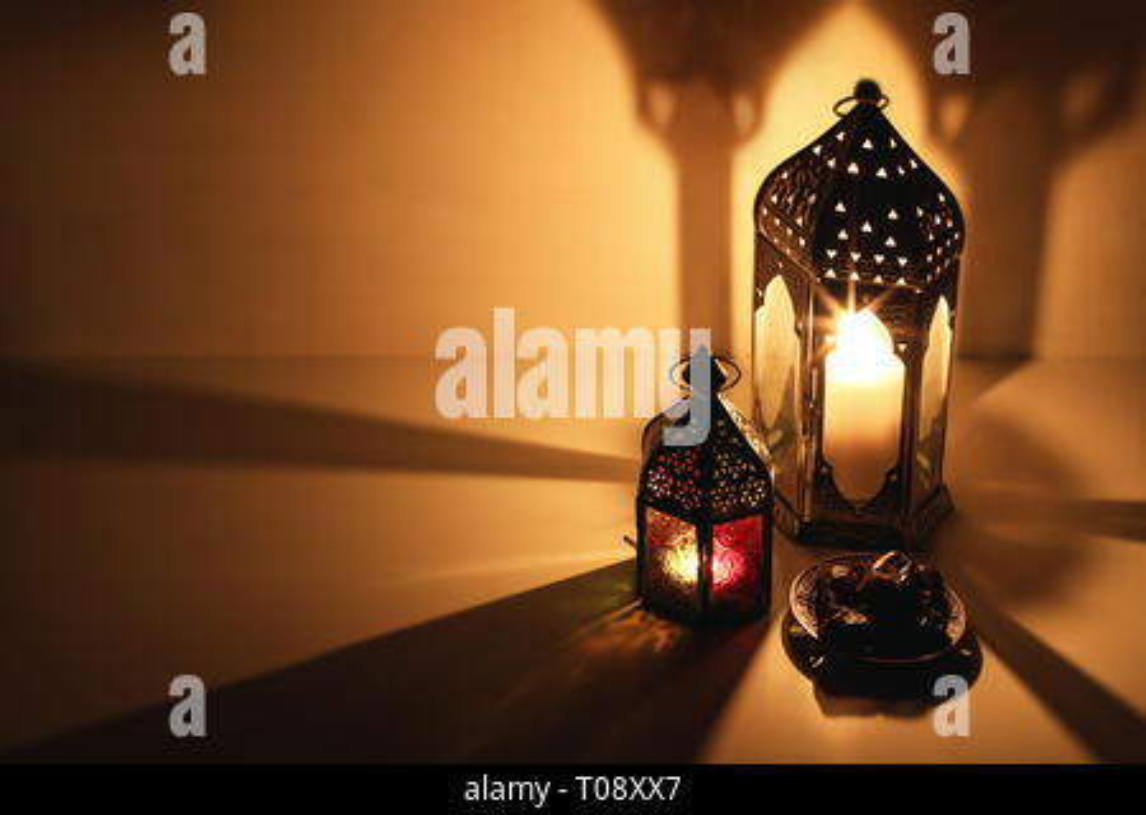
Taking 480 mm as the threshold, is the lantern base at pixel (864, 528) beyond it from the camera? Yes.
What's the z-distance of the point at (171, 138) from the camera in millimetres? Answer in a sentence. The distance between the lens and the point at (171, 138) is 1313 mm.
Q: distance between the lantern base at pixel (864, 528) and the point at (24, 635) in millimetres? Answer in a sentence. Measured in 3D, the distance from the lantern base at pixel (864, 528) to the point at (24, 635) is 529 mm.
